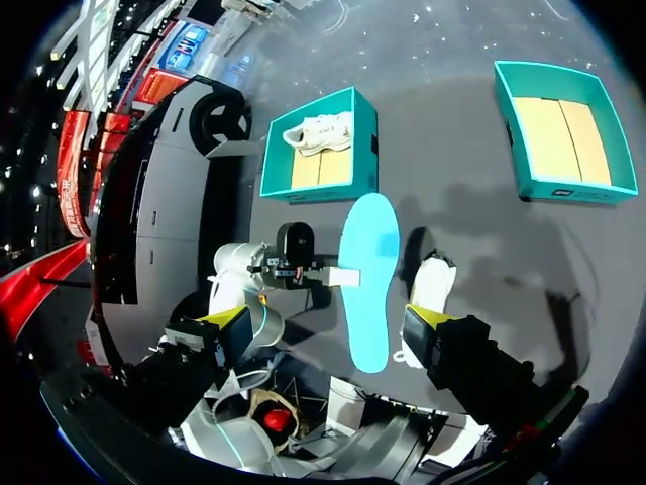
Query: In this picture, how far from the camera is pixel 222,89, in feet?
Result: Approx. 7.2 ft
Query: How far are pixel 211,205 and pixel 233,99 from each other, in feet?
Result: Approx. 5.0 ft
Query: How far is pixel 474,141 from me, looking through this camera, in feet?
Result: Approx. 1.4 ft
